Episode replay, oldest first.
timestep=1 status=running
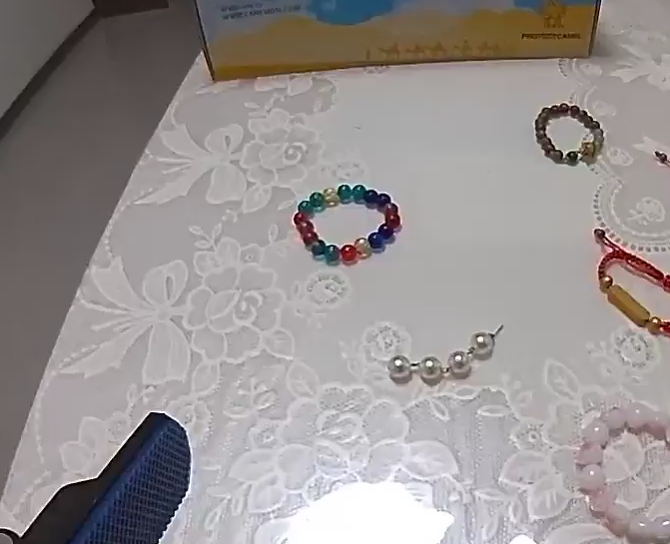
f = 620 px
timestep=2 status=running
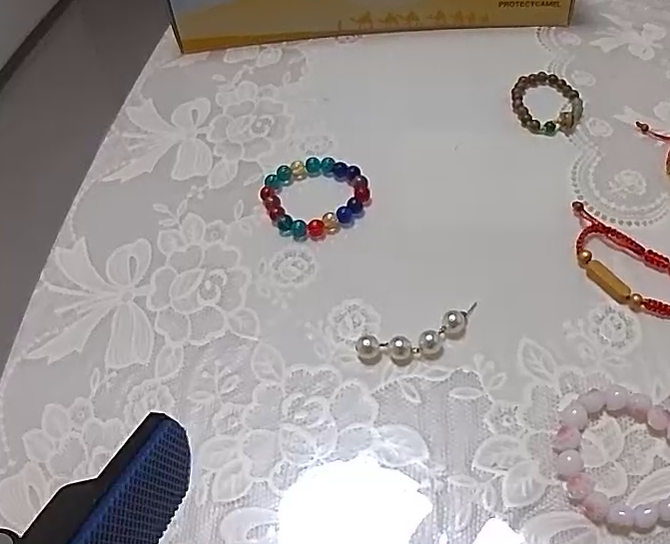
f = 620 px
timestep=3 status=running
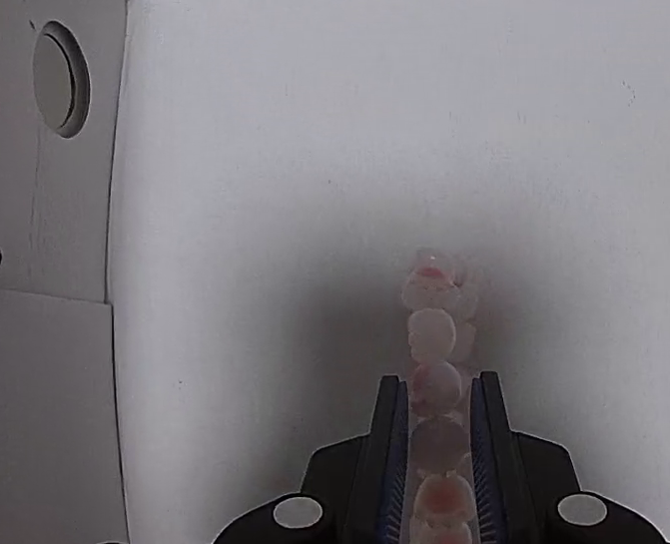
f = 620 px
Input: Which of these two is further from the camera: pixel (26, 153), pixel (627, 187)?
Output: pixel (627, 187)
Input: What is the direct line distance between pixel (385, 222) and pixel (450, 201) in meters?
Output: 0.021 metres
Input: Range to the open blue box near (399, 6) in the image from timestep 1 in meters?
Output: 0.461 metres
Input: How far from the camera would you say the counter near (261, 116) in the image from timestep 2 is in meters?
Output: 0.430 metres
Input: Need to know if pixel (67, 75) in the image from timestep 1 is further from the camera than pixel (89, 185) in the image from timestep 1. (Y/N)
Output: Y
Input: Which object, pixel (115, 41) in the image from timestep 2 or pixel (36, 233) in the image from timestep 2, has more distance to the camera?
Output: pixel (115, 41) in the image from timestep 2
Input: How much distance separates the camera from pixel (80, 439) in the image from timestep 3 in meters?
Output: 0.155 metres
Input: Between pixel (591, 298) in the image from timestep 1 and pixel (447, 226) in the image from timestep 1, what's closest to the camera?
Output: pixel (591, 298) in the image from timestep 1
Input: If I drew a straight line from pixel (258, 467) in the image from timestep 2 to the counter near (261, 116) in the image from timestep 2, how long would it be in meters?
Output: 0.255 metres
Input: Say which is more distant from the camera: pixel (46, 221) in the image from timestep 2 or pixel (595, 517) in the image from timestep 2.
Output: pixel (46, 221) in the image from timestep 2
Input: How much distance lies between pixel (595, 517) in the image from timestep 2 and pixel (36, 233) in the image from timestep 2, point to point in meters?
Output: 1.562 metres
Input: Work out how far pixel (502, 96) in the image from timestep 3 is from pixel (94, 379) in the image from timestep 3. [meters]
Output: 0.153 metres
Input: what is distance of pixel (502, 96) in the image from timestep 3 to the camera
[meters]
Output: 0.187 metres
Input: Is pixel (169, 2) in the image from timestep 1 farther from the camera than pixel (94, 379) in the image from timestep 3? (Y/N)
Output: Y
